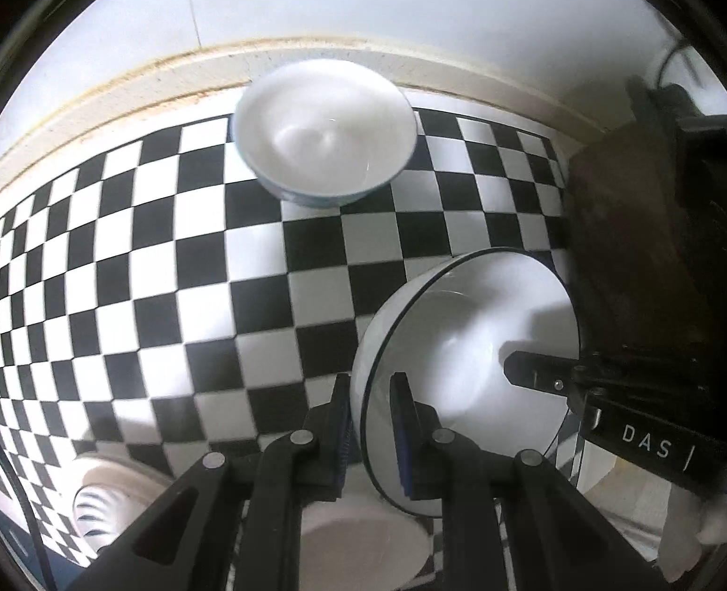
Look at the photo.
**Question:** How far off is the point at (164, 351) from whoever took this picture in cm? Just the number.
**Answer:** 18.5

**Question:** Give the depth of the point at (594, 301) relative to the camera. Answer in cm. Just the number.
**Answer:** 23.8

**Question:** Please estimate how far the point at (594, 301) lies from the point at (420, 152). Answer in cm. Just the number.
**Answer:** 24.2

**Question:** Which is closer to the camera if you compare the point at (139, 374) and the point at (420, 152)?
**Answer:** point at (139, 374)

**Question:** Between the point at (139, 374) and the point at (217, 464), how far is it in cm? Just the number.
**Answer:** 18.9

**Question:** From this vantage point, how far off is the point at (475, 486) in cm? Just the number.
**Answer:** 5.1

